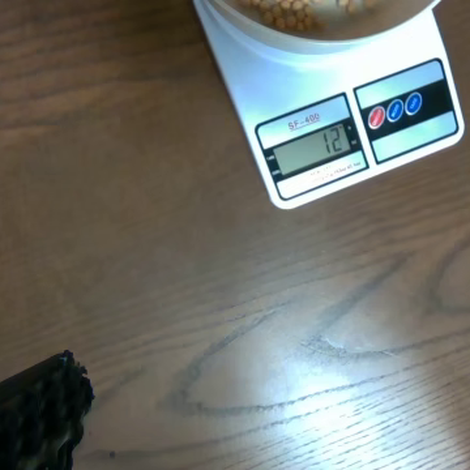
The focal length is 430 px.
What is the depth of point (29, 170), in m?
0.29
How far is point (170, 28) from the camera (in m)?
0.29
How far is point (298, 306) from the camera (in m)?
0.32
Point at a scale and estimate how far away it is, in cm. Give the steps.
Pixel: (349, 110)
Edges: (235, 107), (438, 29)
Size in pixels = √((438 - 235)² + (107 - 29)²) = 217 px
True size ≈ 15.0 cm
Depth = focal length · true size / size in pixels = 430 · 15.0 / 217 = 29.7 cm
